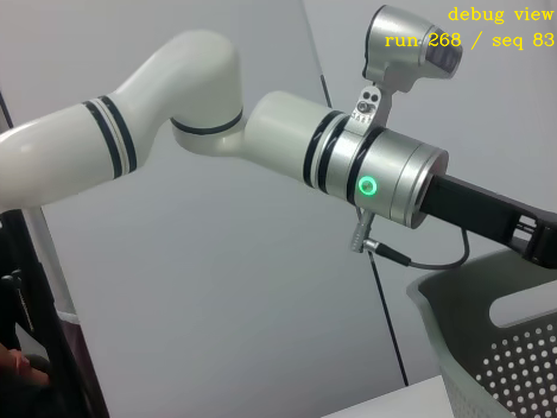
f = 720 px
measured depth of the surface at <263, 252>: 93.7 centimeters
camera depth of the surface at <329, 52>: 90.4 centimeters
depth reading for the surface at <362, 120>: 51.7 centimeters
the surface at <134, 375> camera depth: 94.4 centimeters
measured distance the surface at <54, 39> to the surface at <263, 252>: 37.4 centimeters
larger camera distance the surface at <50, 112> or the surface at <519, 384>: the surface at <50, 112>
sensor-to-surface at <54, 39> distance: 90.4 centimeters
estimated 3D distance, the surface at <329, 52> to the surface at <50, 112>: 35.9 centimeters
